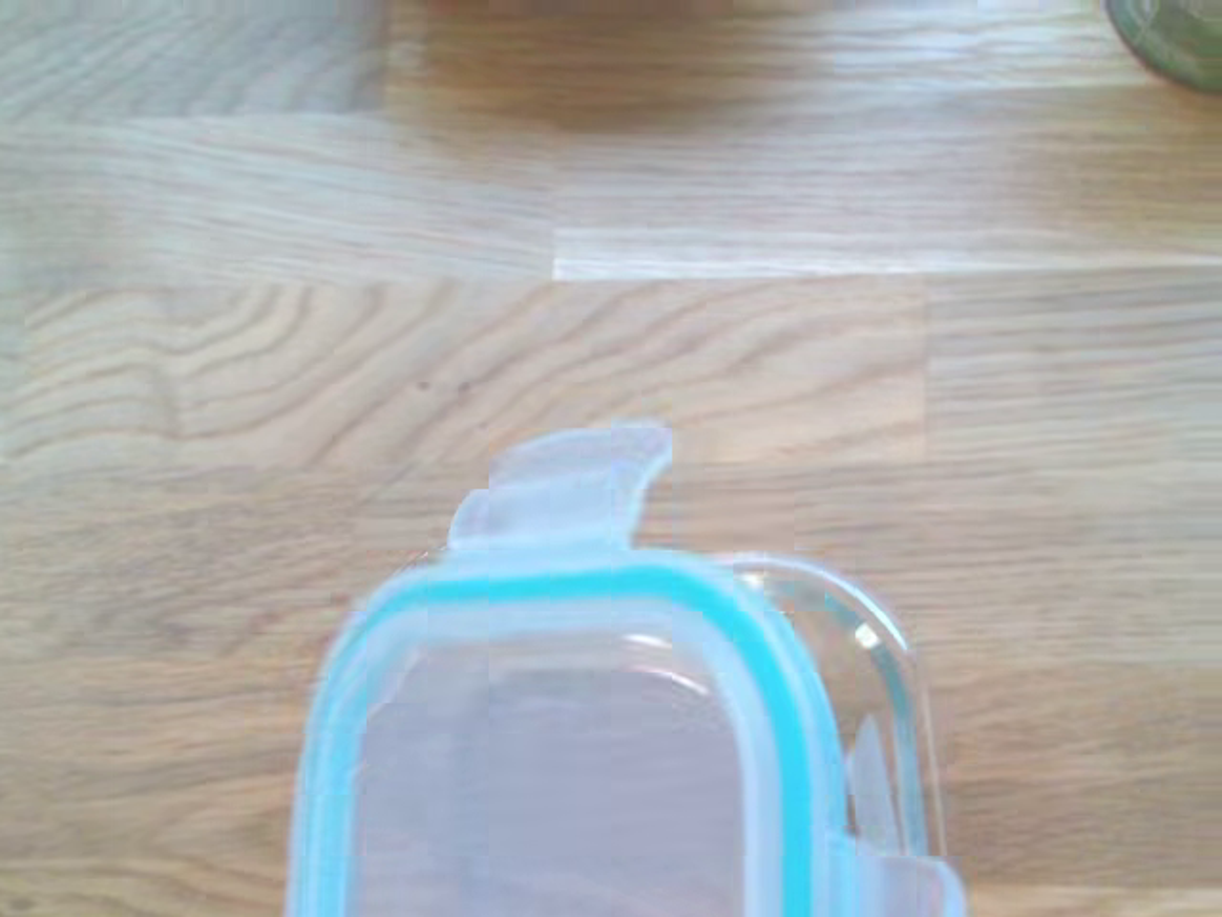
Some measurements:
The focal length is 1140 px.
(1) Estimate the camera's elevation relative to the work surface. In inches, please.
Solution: 11.7
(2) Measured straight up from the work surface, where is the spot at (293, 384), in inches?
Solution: 0.0
